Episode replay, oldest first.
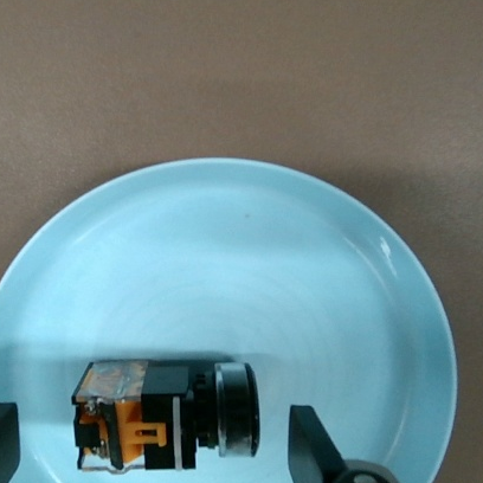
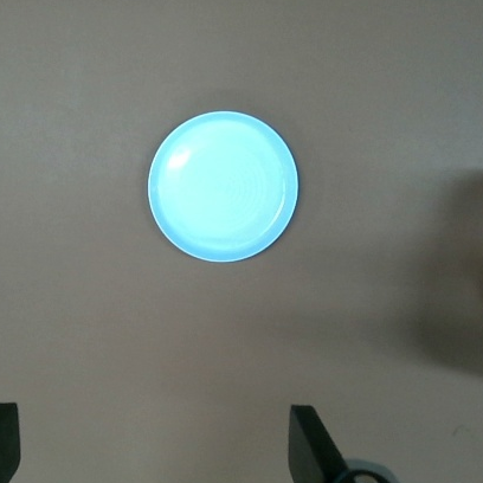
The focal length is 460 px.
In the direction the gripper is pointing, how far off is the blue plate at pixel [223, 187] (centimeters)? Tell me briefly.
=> Something like 42.9 cm.
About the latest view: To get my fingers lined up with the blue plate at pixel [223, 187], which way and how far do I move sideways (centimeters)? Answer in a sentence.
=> I'd say 6.1 cm right.
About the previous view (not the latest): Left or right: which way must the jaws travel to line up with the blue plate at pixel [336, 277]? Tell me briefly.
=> Should be right.
